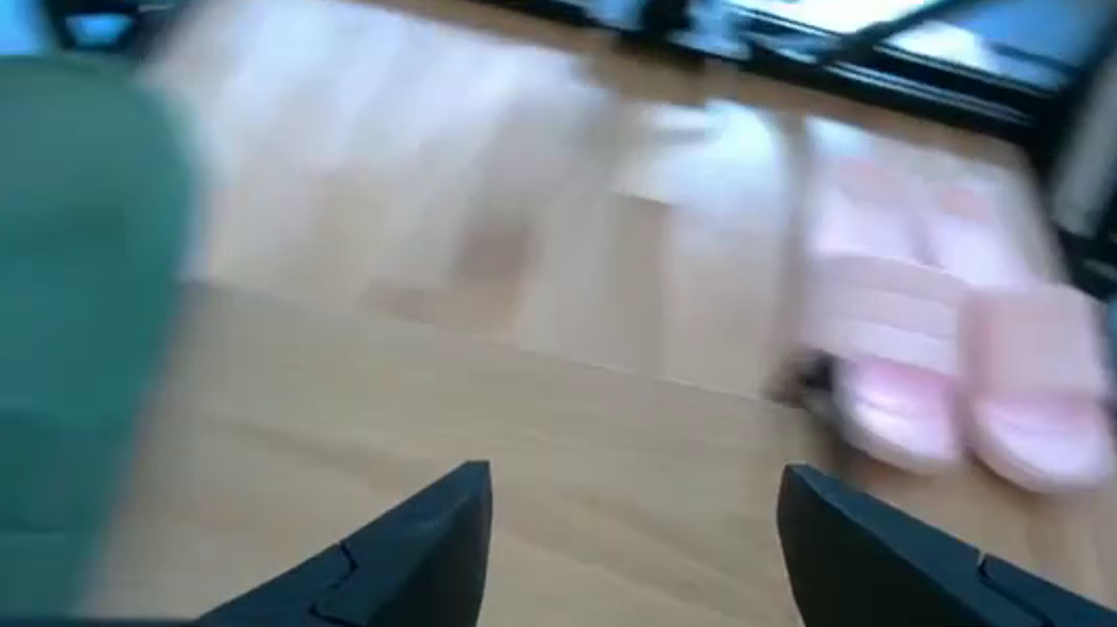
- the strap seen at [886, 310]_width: 86mm
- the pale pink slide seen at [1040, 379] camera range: 409mm
